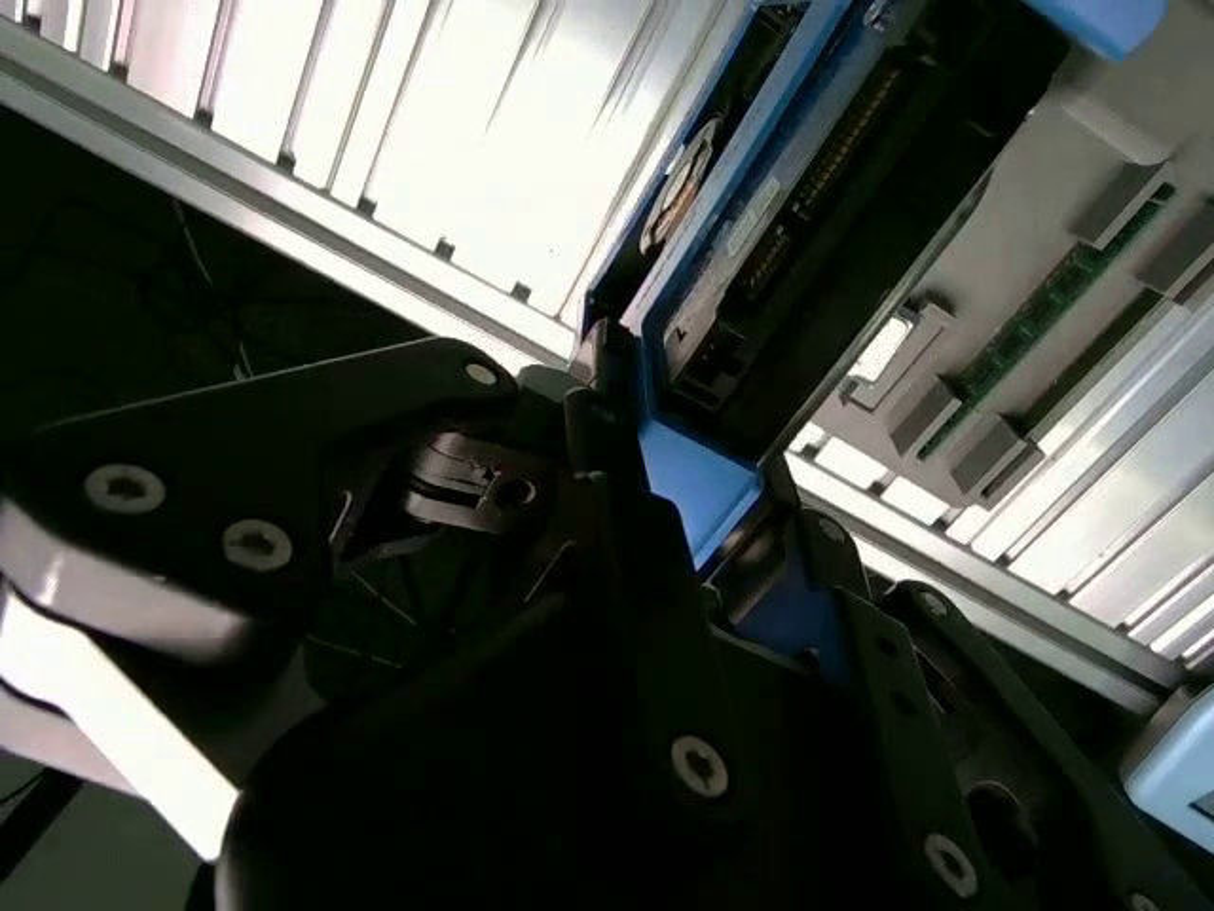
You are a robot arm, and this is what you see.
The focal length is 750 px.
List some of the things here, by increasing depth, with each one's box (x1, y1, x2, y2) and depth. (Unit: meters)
green memory module: [918, 182, 1176, 459]; 0.295 m
light blue plastic part: [1123, 687, 1214, 852]; 0.393 m

